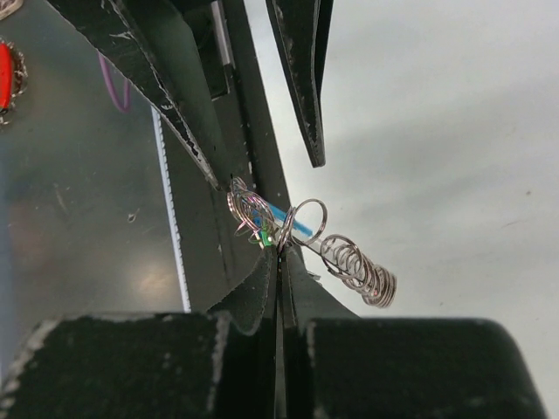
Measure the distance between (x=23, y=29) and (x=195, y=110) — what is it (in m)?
0.66

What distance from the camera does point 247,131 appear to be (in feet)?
1.46

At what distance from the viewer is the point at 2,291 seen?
21.01 inches

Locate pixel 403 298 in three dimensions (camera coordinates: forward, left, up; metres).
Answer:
(0.370, -0.131, -0.095)

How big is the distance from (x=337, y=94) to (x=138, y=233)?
32.2 centimetres

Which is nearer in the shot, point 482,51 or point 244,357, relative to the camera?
point 244,357

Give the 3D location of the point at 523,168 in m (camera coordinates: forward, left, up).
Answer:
(0.350, -0.249, 0.045)

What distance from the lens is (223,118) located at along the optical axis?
0.45 metres

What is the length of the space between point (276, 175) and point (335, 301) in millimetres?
351

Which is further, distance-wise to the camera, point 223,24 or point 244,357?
point 223,24

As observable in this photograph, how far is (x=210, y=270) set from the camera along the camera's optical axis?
0.43 m

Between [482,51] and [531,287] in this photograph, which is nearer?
[531,287]

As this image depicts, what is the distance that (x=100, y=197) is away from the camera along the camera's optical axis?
19.52 inches

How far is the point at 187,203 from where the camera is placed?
1.481ft

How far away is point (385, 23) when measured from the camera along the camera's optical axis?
0.41m

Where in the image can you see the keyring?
[307,220]

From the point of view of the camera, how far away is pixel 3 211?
0.55m
